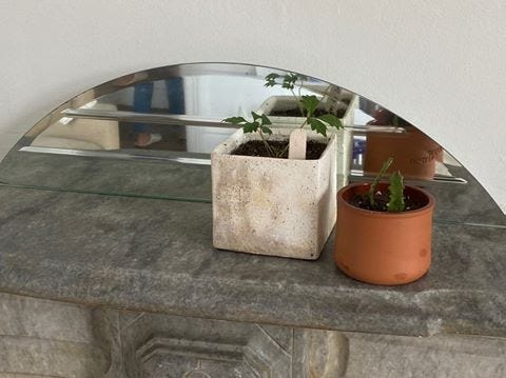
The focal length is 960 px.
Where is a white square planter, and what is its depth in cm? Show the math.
Location: (273, 200)
Endpoints: (213, 191), (335, 210)
Apparent size = √((335 - 213)² + (210 - 191)²) = 123 px
True size ≈ 14.6 cm
Depth = focal length × true size / apparent size = 960 × 14.6 / 123 = 114.0 cm
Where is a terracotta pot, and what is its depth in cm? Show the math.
Location: (383, 239)
Endpoints: (336, 231), (430, 247)
Apparent size = √((430 - 336)² + (247 - 231)²) = 95 px
True size ≈ 10.7 cm
Depth = focal length × true size / apparent size = 960 × 10.7 / 95 = 108.1 cm
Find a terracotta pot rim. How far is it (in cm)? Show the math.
Location: (387, 214)
Endpoints: (337, 200), (433, 207)
Apparent size = √((433 - 337)² + (207 - 200)²) = 96 px
True size ≈ 10.8 cm
Depth = focal length × true size / apparent size = 960 × 10.8 / 96 = 108.0 cm
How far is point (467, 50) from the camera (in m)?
1.254
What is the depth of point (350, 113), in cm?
129.1
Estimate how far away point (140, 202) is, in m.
1.326
